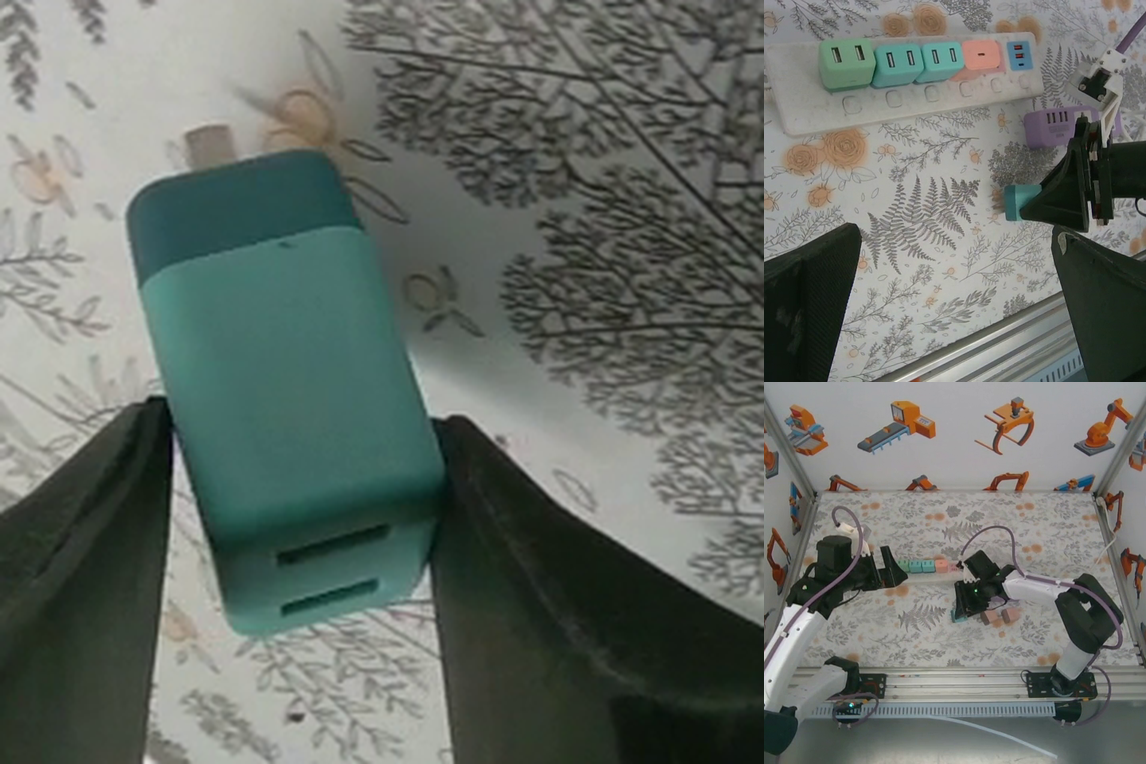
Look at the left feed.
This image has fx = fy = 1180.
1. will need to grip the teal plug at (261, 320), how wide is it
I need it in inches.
1.0
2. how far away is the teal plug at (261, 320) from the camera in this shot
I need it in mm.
129
